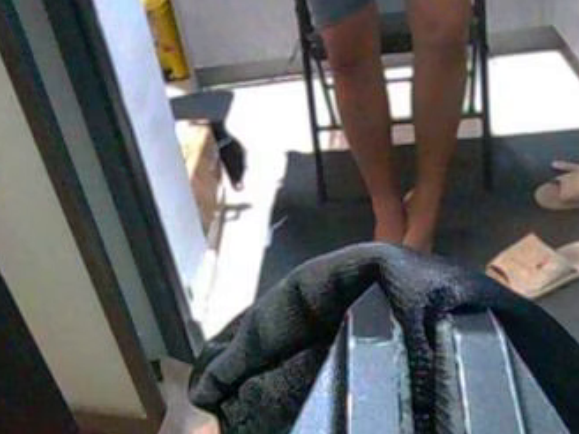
Q1. Has point <119, 66> got more than 180 centimetres of space between it and the camera?
A1. no

Q2. Say the depth of point <142, 90>.
A2. approximately 114.1 centimetres

Q3. Depth to point <11, 13>, please.
A3. approximately 81.5 centimetres

Q4. depth of point <124, 321>
A4. approximately 104.0 centimetres

Q5. depth of point <233, 231> relative to point <521, 267>, how much more
A5. approximately 31.3 centimetres

